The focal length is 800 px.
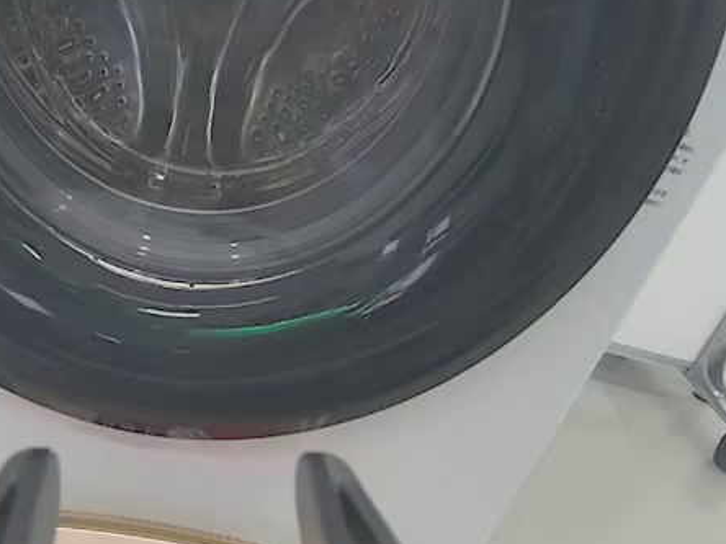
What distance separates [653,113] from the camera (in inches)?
17.44

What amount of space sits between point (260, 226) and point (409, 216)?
0.278ft

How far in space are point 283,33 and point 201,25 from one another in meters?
0.046

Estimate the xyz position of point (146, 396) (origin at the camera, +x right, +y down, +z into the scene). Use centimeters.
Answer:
(-12.7, 7.3, 46.5)

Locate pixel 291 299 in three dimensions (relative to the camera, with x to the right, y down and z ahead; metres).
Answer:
(-0.041, 0.016, 0.476)

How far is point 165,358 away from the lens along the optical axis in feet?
1.523

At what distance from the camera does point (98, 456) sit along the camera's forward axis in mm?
506

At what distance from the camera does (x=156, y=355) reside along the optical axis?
46.3 centimetres

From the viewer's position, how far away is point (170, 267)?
0.471 meters

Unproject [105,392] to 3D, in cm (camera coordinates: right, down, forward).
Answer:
(-15.2, 7.1, 46.0)

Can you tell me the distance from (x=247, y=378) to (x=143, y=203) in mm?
122

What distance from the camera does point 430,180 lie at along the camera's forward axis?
0.474 m

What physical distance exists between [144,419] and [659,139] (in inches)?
12.27

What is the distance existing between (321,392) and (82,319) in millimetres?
148

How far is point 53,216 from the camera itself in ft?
1.496

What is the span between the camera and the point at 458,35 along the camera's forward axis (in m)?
0.467

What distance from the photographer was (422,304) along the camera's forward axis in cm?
47.7
